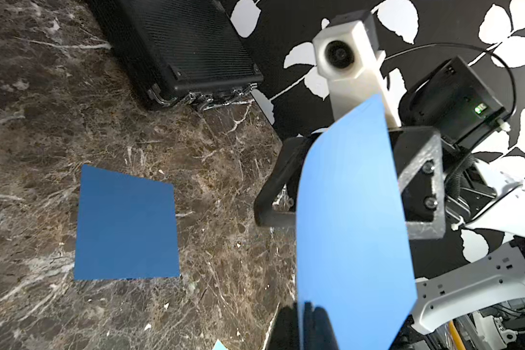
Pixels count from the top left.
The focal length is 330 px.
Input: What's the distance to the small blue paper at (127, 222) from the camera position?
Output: ~378 millimeters.
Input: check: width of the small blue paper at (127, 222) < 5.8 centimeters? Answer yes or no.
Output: No.
